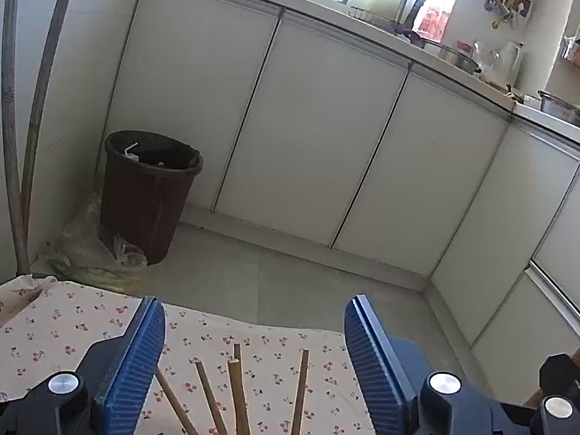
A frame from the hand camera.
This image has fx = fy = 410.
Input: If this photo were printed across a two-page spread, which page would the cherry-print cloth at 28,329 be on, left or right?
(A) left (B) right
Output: (A) left
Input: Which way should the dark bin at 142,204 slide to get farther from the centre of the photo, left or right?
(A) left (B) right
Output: (A) left
